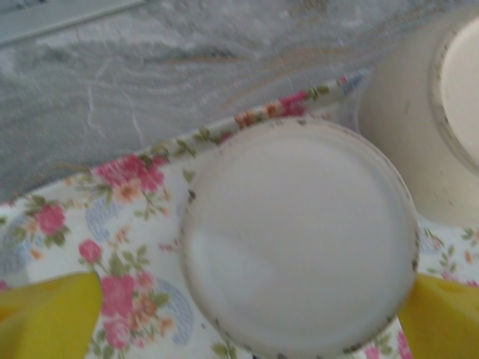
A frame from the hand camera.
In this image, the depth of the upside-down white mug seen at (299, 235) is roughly 3.1in.
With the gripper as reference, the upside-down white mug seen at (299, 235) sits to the right.
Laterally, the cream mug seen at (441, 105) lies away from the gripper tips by 2.5in to the right.
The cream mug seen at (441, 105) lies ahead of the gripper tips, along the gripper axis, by 1.1in.
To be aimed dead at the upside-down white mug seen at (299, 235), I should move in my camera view up.
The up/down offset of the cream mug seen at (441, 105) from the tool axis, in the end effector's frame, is 2.1in up.
